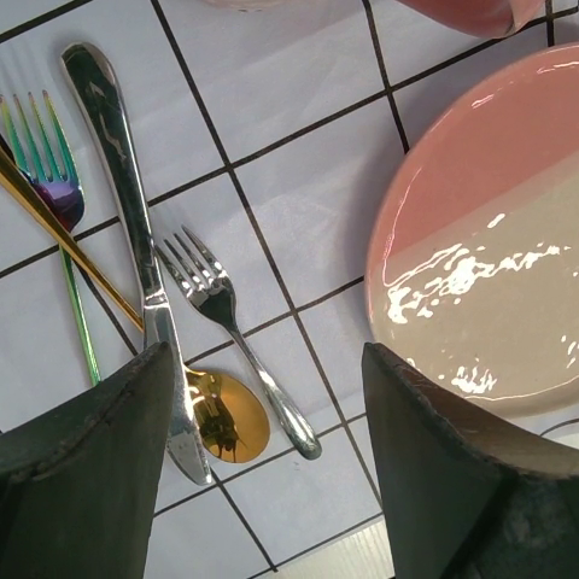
How far apart sideways are the gripper tips and the silver fork near 208,288, and in what direction in cm?
Answer: 3 to the left
How far apart sideways are the gripper tips and the plate near 556,216, and in what direction in cm?
Answer: 15 to the right
How far apart sideways are the gripper tips and the silver knife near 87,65, and in what direction in cm?
Answer: 7 to the left
How far apart sideways are the gripper tips and the gold spoon, and in what direction in cm?
Answer: 2 to the left
How far does the silver knife lie from the point of view of this shot in cm? Just the number.
Answer: 21
How far should I advance the hand so its fingertips are level with the gold spoon in cm? Just the number.
Answer: 4
